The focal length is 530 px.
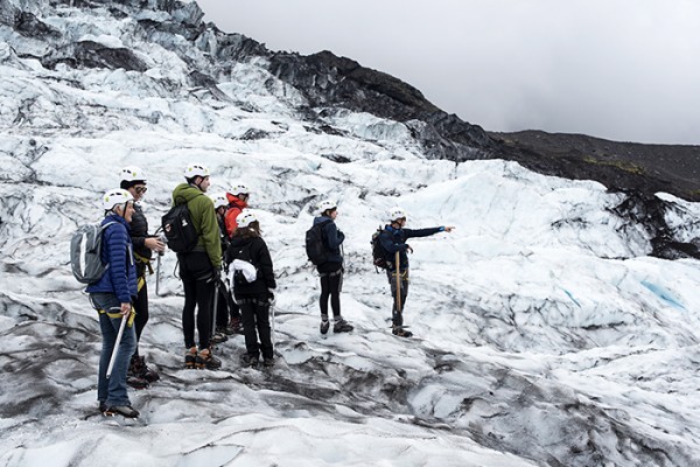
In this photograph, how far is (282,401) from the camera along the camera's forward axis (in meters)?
5.16

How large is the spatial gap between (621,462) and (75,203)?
1650 centimetres

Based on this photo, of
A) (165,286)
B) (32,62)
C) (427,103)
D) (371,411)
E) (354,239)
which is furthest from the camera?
(427,103)

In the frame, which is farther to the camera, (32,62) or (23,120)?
(32,62)

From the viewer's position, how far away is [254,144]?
29.3 metres

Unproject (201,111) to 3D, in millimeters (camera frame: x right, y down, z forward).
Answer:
(-9527, -7808, 34000)

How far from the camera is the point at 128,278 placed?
4.32 m

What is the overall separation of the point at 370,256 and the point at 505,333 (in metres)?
4.23

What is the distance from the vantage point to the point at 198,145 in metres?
24.8

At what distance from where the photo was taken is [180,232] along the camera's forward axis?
5.32 meters

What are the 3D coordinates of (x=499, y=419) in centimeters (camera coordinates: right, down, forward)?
(160, 199, 567)

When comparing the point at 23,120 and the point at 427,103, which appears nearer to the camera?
the point at 23,120

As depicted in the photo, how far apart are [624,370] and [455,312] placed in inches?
164

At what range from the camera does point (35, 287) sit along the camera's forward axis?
8609 mm

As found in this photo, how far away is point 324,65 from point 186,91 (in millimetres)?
26851

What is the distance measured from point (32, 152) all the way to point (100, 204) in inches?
227

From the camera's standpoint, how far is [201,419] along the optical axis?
440 cm

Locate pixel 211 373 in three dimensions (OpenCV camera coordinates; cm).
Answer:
(-146, 147, 561)

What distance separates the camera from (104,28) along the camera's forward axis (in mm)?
48688

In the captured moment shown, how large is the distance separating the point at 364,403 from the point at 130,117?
90.8ft

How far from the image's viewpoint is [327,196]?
2206 centimetres

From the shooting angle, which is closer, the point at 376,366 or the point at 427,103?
the point at 376,366

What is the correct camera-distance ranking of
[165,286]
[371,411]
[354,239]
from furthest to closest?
[354,239] → [165,286] → [371,411]
